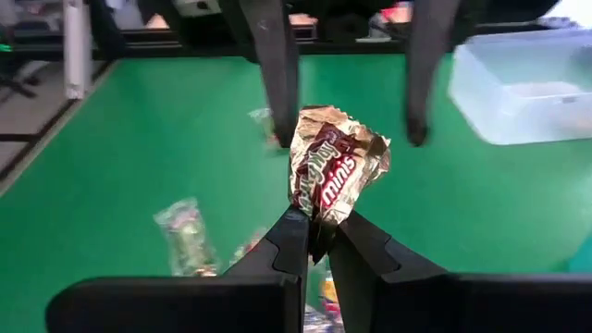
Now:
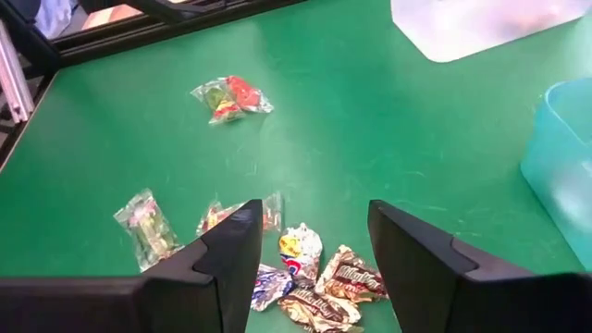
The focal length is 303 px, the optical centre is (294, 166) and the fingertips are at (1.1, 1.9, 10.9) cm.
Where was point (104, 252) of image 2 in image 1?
[136, 254]
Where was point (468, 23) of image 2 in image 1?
[530, 119]
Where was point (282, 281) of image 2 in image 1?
[321, 325]
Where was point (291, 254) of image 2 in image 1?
[333, 299]
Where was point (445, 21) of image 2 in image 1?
[510, 113]
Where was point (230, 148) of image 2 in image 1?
[280, 177]
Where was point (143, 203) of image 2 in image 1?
[186, 210]
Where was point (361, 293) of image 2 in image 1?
out of view
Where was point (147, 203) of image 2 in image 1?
[190, 210]
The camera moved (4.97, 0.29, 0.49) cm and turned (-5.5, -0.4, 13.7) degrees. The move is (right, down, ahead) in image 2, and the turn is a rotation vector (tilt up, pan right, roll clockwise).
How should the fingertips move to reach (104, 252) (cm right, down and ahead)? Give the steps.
In image 1: (136, 254)
Lens distortion: small
Without the rotation = (136, 254) rotated by (5.5, 0.4, -13.7) degrees = (164, 256)
Shift in x = 164 − 104 = 60 px
Pixels from centre = 164 − 294 = -130 px
Depth = (focal length × move right − pixels from centre × move ahead) / shift = (303 × 4.97 − (-130) × 0.49) / 60 = (1505.91 − (-63.7)) / 60 = 1569.61 / 60 = 26.2 cm
Right of the camera ≈ -16.7 cm
Down from the camera ≈ 7.5 cm
From the fingertips = (right, down, depth) − fingertips = (-16.7, 7.5, 26.2) − (1.1, 1.9, 10.9) = (-17.8, 5.6, 15.3) cm
Is that point where the fingertips would close? no
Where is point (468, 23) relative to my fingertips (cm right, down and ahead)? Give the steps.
In image 1: (530, 119)
Lens distortion: small
Without the rotation = (530, 119) rotated by (5.5, 0.4, -13.7) degrees = (518, 31)
Shift in x = 518 − 468 = 50 px
Pixels from centre = 518 − 294 = 224 px
Depth = (focal length × move right − pixels from centre × move ahead) / shift = (303 × 4.97 − 224 × 0.49) / 50 = (1505.91 − 109.76) / 50 = 1396.15 / 50 = 27.9 cm
Right of the camera ≈ 16.2 cm
Down from the camera ≈ -13.4 cm
From the fingertips = (right, down, depth) − fingertips = (16.2, -13.4, 27.9) − (1.1, 1.9, 10.9) = (15.1, -15.3, 17.0) cm
Is that point where the fingertips would close? no
